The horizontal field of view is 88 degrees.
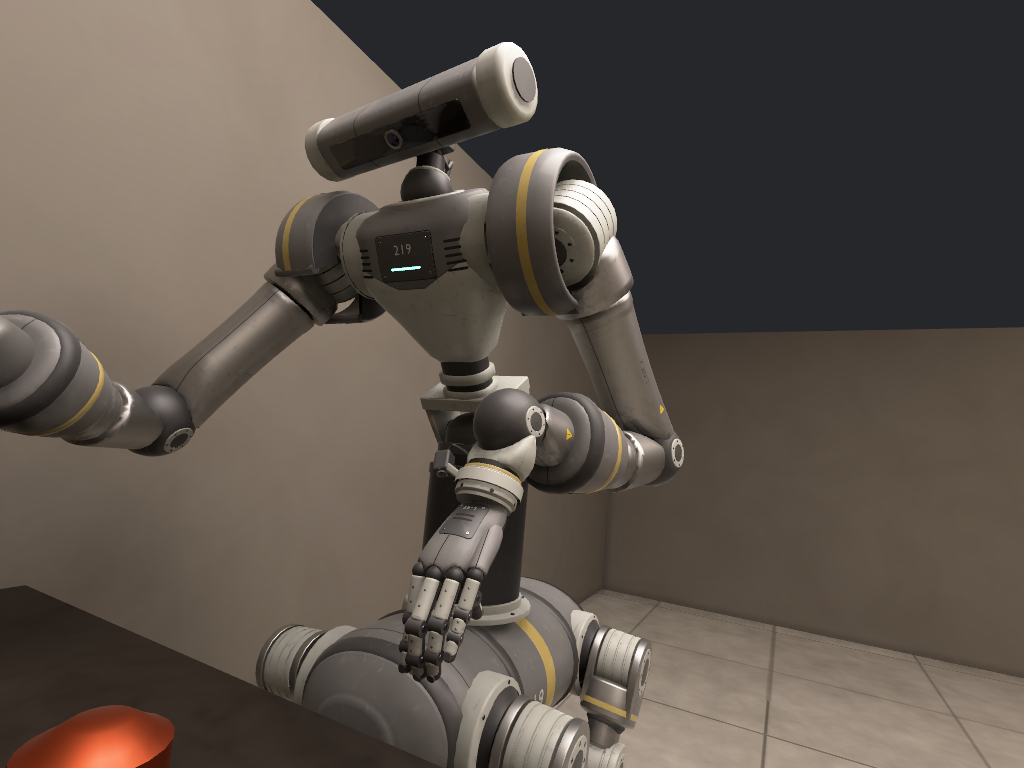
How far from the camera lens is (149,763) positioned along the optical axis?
34.8cm

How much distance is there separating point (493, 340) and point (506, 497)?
342 millimetres

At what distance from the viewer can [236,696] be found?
0.49 meters

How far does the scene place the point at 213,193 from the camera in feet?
3.35

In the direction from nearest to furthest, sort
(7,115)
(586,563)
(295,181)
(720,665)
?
1. (7,115)
2. (295,181)
3. (720,665)
4. (586,563)

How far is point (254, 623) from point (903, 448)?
9.742 ft

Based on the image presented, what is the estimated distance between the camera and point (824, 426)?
284.9 centimetres

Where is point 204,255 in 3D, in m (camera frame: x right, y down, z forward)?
(-0.585, -0.244, 1.008)

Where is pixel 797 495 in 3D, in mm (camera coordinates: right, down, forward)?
(1541, 602, 2861)

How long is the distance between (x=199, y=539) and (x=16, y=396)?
24.60 inches

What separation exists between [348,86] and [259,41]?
0.25 m

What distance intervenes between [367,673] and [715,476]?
278.2 centimetres

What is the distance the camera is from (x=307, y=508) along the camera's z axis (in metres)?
1.24

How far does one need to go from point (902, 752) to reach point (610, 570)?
173.4 centimetres

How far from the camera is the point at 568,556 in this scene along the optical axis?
2740mm

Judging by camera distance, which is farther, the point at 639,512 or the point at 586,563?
the point at 639,512

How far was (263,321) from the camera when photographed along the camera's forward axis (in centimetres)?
74.8

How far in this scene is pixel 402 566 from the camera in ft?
5.09

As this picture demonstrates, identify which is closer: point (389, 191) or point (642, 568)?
point (389, 191)

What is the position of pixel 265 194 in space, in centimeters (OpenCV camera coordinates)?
(-52.1, -40.1, 112.1)

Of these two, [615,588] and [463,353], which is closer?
[463,353]

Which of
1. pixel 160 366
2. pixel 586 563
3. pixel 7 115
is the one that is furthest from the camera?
pixel 586 563

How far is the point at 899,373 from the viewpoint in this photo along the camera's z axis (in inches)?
107.46
